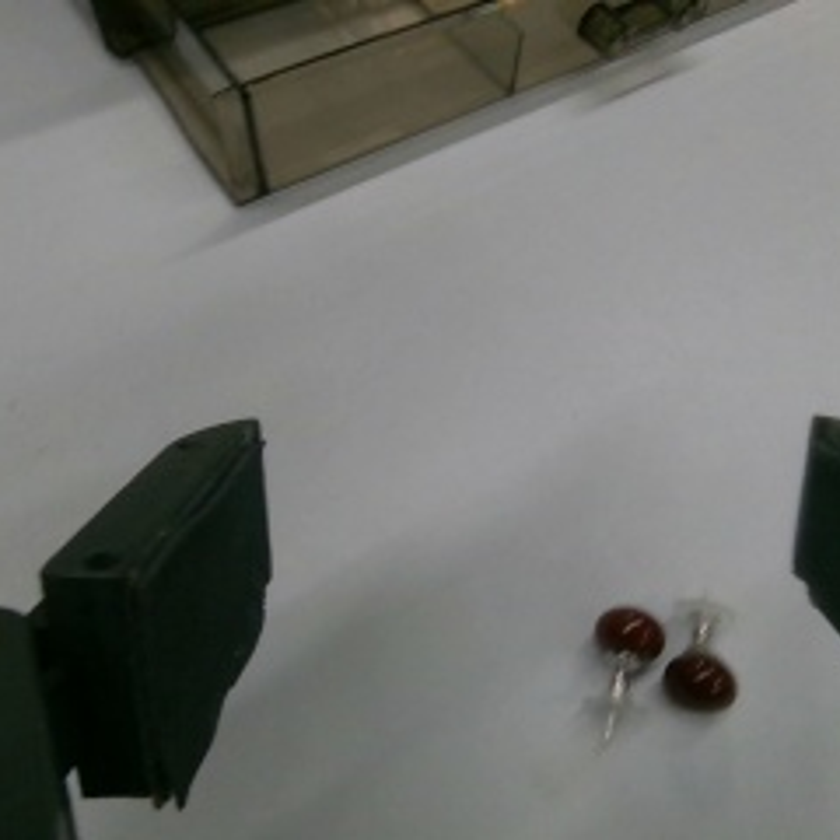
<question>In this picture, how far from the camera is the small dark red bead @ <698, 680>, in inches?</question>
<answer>4.9 inches.</answer>
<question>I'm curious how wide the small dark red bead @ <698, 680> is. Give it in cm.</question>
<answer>1.1 centimetres.</answer>
